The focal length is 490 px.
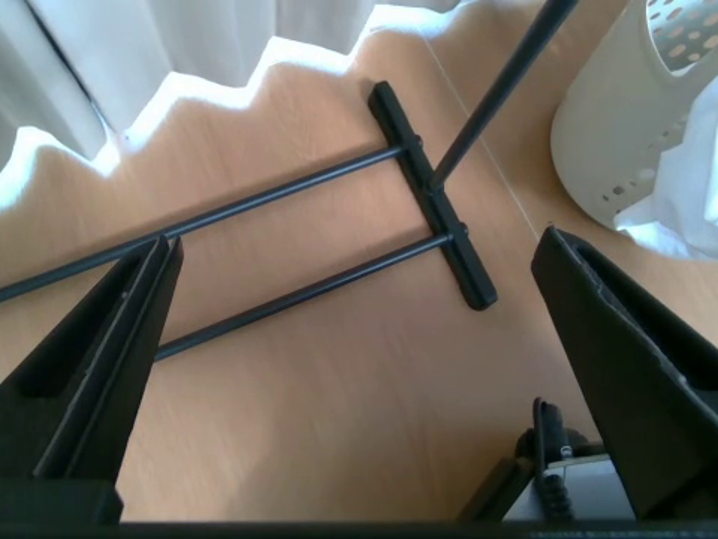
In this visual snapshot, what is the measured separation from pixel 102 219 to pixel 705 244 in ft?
2.643

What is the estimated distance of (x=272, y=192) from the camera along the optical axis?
771 mm

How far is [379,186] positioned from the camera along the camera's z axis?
0.825 m

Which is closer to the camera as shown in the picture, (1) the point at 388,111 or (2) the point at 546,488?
(2) the point at 546,488

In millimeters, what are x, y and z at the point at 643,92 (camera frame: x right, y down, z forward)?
(345, -216, 624)

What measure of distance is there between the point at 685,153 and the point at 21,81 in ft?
2.547

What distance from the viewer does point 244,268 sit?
0.754 metres

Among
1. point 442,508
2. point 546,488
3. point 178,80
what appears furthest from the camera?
point 178,80

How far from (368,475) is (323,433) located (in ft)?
0.279

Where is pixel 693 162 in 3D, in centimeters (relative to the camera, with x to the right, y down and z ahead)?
(35.4, -11.4, 54.9)

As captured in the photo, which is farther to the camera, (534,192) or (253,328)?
(534,192)

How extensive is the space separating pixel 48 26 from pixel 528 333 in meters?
0.761

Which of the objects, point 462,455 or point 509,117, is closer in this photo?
point 462,455

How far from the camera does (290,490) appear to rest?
673 mm

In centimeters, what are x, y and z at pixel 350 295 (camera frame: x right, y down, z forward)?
(-1.5, 4.0, 76.5)

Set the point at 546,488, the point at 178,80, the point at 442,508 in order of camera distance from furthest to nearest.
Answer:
1. the point at 178,80
2. the point at 442,508
3. the point at 546,488

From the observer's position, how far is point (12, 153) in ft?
2.435

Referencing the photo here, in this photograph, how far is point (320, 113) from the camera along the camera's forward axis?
0.851 meters

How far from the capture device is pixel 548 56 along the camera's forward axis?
951mm

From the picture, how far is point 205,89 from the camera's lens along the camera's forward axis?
32.58 inches

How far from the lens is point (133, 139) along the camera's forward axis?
78.4 cm

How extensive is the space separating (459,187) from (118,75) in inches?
21.77

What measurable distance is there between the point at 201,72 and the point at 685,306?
0.874m
